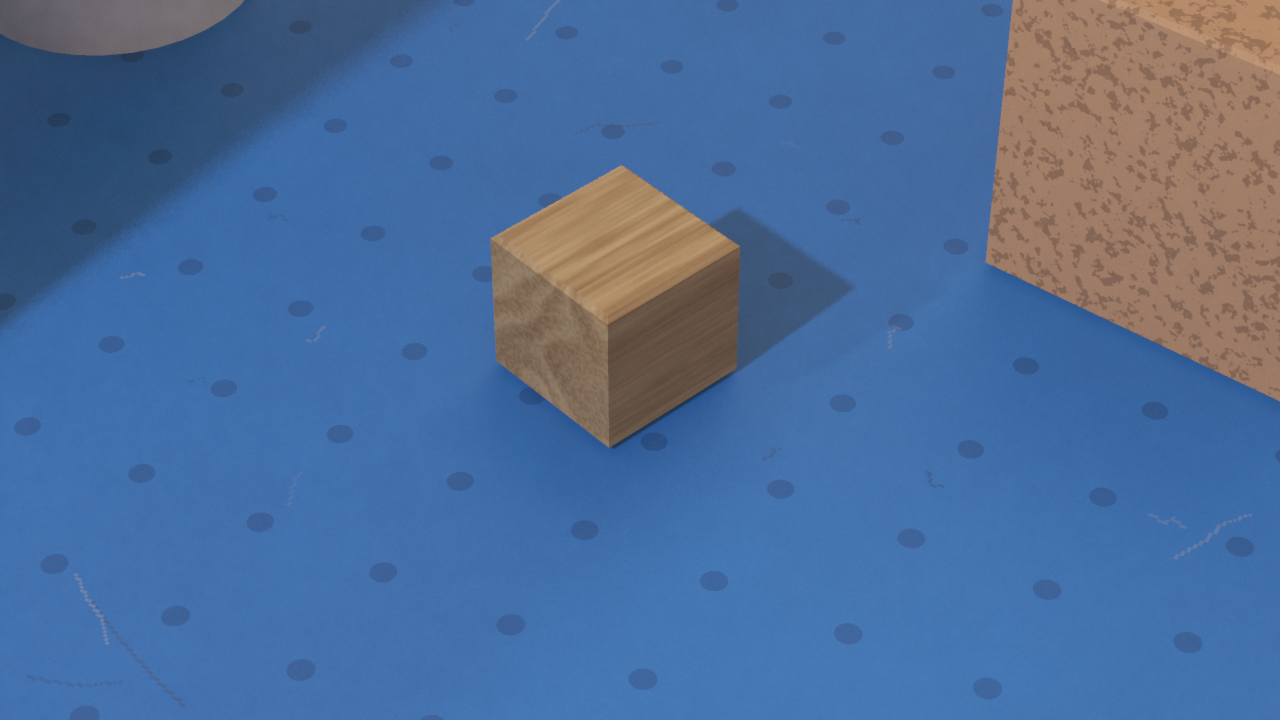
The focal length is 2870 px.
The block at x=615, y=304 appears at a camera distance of 40.5 cm.
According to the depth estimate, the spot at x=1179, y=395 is 42.8 cm from the camera.
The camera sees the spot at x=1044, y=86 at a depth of 42.2 cm.
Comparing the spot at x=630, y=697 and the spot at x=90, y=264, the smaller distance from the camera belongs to the spot at x=630, y=697.
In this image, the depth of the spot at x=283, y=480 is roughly 41.5 cm.
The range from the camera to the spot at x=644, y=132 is 47.6 cm.
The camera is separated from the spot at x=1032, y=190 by 43.5 cm.
